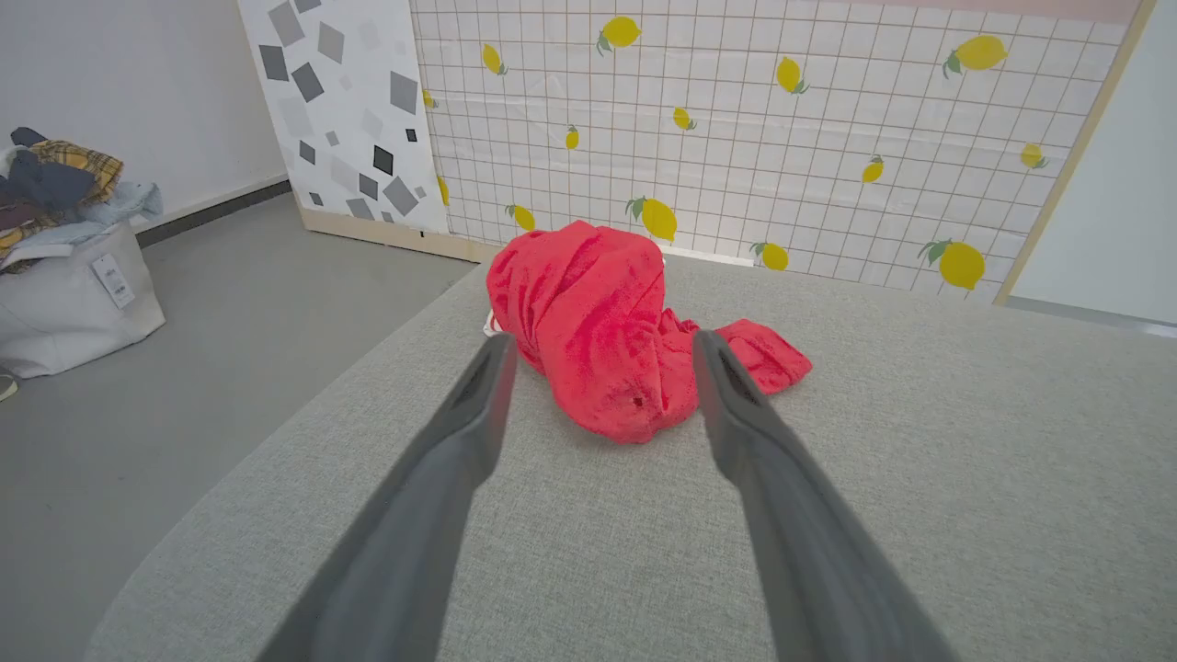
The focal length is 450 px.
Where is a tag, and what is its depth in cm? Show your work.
Pixel: (113, 279)
Opposite edges: (98, 257), (129, 301)
Apparent size = √((129 - 98)² + (301 - 257)²) = 54 px
Actual size ≈ 10.7 cm
Depth = focal length × actual size / apparent size = 450 × 10.7 / 54 = 89.2 cm
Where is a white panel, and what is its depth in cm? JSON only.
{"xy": [341, 111], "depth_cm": 113.1}
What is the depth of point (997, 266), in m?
0.81
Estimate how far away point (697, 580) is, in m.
0.20
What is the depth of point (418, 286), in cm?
119.5
